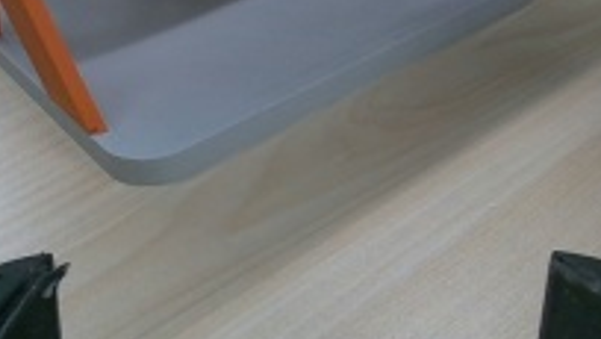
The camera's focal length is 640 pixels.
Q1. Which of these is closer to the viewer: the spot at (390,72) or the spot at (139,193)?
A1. the spot at (139,193)

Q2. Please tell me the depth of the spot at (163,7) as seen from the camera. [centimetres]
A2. 31.8 centimeters

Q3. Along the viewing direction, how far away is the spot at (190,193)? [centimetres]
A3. 22.1 centimeters

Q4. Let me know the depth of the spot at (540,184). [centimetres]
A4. 22.4 centimeters

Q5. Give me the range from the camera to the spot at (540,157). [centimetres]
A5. 23.5 centimeters

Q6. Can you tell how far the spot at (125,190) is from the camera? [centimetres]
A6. 22.3 centimeters

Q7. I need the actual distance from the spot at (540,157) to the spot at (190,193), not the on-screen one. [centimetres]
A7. 12.4 centimeters

